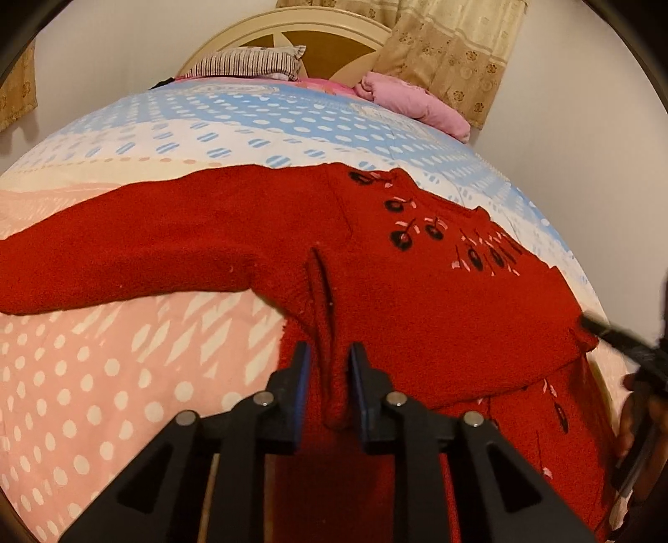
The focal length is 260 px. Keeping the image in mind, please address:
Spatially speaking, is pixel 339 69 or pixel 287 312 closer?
pixel 287 312

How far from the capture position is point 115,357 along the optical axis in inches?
3.71

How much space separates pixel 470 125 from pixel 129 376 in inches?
78.62

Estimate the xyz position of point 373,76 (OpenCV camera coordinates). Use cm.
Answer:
(25.7, -113.2, 102.7)

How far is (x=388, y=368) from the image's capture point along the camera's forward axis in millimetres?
123

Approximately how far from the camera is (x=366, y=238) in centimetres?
19.2

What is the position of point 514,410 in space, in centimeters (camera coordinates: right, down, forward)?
(12.4, 8.3, 11.8)

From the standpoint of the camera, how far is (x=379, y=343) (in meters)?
0.131

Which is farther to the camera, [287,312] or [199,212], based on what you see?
[199,212]

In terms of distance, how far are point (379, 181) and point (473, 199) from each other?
0.680 ft

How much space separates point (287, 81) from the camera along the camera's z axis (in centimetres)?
91.4

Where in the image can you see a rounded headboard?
(317, 38)

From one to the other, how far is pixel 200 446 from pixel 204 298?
9.0 centimetres

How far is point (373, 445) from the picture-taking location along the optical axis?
64 millimetres

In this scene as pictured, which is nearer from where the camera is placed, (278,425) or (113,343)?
(278,425)

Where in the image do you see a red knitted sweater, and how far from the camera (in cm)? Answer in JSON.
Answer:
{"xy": [418, 292], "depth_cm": 16.5}

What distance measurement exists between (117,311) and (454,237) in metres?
0.295

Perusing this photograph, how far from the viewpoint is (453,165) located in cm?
50.0

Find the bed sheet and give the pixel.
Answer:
[104, 376]

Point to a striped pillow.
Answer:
(250, 62)

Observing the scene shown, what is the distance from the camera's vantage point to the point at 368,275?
0.519 feet

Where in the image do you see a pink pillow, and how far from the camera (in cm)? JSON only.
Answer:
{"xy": [413, 104], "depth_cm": 87.4}
